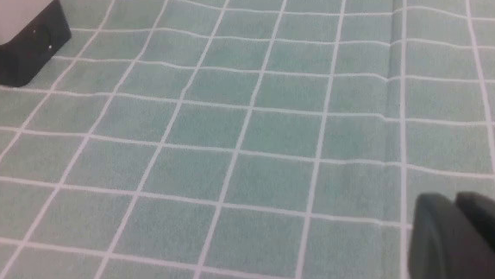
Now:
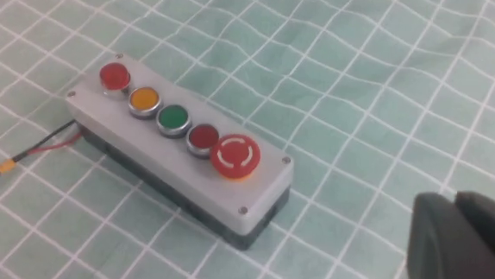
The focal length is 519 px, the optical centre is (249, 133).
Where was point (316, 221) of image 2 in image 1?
[107, 41]
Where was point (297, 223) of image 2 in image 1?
[85, 48]
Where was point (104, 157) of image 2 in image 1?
out of view
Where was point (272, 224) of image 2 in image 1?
[56, 57]
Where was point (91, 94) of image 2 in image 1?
out of view
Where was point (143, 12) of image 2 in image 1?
out of view
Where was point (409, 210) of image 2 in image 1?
[204, 5]
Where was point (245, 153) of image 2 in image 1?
out of view
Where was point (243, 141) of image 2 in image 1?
out of view
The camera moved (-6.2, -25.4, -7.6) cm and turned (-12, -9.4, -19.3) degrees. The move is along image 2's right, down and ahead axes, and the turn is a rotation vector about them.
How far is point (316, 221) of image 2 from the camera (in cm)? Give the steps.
Same point in image 1: (107, 41)
Lens distortion: small
Corrected for the turn = (107, 41) rotated by (12, 9.4, 19.3) degrees = (246, -102)
Shift in y = -102 - 221 = -323 px
Pixels from centre = -102 - 133 = -235 px
Depth = (focal length · move down - pixels from centre · move ahead) / shift = (519 · (-25.4) - (-235) · (-7.6)) / (-323) = (-13182.6 - 1786) / (-323) = -14968.6 / (-323) = 46.3 cm
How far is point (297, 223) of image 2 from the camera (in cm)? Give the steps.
Same point in image 1: (85, 48)
Lens distortion: small
Corrected for the turn = (85, 48) rotated by (12, 9.4, 19.3) degrees = (222, -101)
Shift in y = -101 - 223 = -324 px
Pixels from centre = -101 - 133 = -234 px
Depth = (focal length · move down - pixels from centre · move ahead) / shift = (519 · (-25.4) - (-234) · (-7.6)) / (-324) = (-13182.6 - 1778.4) / (-324) = -14961 / (-324) = 46.2 cm
